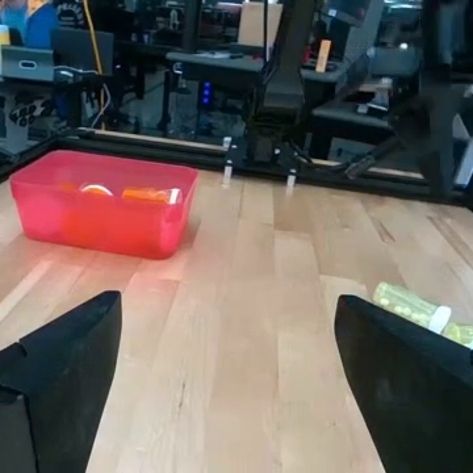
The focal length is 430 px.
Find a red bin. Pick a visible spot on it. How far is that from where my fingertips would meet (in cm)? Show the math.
Where the fingertips would meet: pixel (231, 315), depth ≈ 11.0 cm
Red bin: pixel (72, 216), depth ≈ 42.9 cm
Forward = object depth − fingertip depth = 42.9 − 11.0 = 31.9 cm
Right of the fingertips ≈ -13.0 cm
Down from the fingertips ≈ -4.4 cm
Total distance = √(forward² + right² + down²) = √(31.9² + (-13.0)² + (-4.4)²) = 34.7 cm
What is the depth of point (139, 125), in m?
3.348
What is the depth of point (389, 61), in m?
0.264
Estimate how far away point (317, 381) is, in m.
0.313
